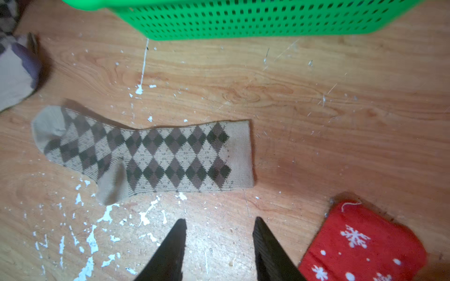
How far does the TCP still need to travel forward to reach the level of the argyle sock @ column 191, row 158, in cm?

About 10.0 centimeters.

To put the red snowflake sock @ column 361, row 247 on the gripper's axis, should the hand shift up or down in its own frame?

Down.

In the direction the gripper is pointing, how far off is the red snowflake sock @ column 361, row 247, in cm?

About 2.7 centimeters.

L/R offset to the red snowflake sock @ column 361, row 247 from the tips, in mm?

Right: 131 millimeters.

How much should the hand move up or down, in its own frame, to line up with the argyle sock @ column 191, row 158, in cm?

Down: 2.0 centimeters.

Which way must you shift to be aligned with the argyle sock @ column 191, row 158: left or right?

Left.

